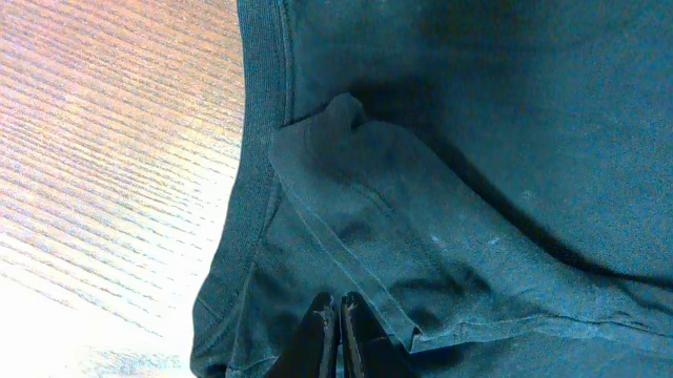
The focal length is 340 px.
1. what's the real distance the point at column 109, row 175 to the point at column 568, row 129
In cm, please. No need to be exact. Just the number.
21
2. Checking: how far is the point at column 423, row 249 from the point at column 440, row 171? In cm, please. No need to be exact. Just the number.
3
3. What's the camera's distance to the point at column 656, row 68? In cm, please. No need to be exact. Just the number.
14
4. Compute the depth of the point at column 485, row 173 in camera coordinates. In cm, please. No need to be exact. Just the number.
15
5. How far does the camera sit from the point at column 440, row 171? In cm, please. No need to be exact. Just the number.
14
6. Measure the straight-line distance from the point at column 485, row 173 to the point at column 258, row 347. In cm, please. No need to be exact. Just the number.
13
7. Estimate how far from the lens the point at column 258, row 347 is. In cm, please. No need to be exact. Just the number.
15
